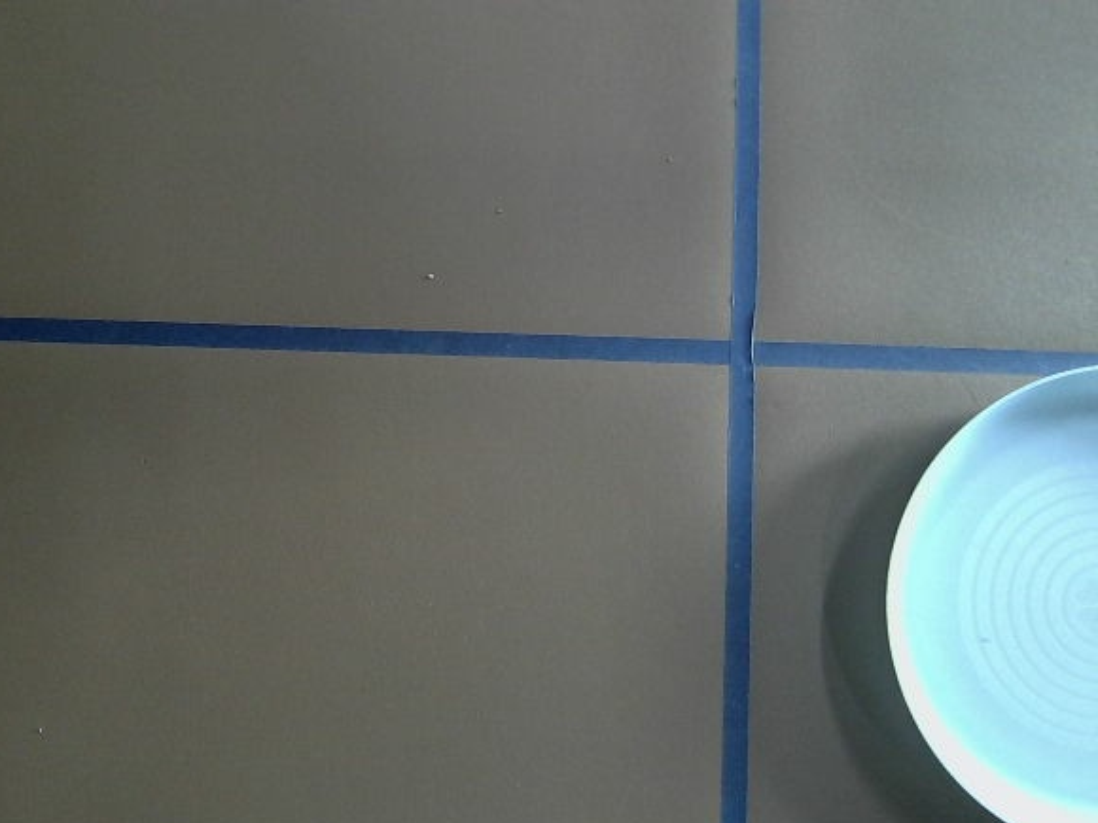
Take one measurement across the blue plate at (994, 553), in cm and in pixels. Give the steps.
True span ~ 15.2 cm
Edge pixels: (992, 405), (992, 812)
Span in the image = 812 - 405 = 407 px
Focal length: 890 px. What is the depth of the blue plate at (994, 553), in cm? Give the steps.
Distance from the camera = focal length * true span / span in the image = 890 * 15.2 / 407 = 33.2 cm
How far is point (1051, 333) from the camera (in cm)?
35.6
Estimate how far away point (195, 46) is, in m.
0.367
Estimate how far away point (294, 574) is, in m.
0.354
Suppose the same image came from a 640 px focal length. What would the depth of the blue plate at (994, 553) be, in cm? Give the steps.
Distance from the camera = focal length * true span / span in the image = 640 * 15.2 / 407 = 23.9 cm
